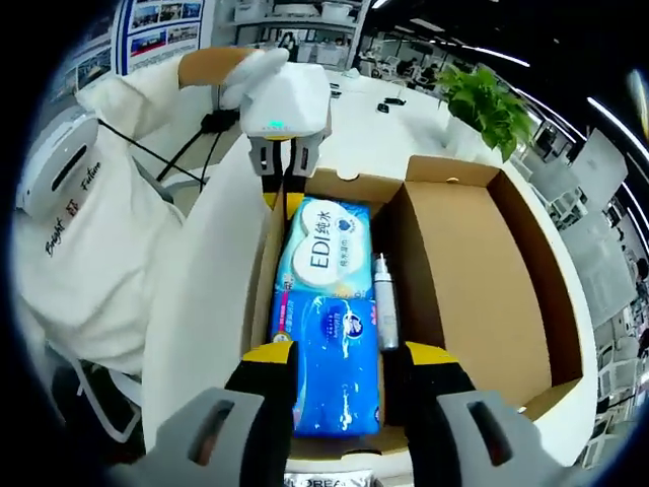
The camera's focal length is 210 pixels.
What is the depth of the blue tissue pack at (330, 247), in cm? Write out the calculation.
True size ≈ 9.3 cm
Edges: (287, 243), (371, 251)
Size in pixels = √((371 − 287)² + (251 − 243)²) = 84 px
Distance from the camera = focal length × true size / size in pixels = 210 × 9.3 / 84 = 23.3 cm
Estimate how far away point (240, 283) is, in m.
0.245
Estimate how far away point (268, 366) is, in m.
0.080
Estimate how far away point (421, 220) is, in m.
0.229
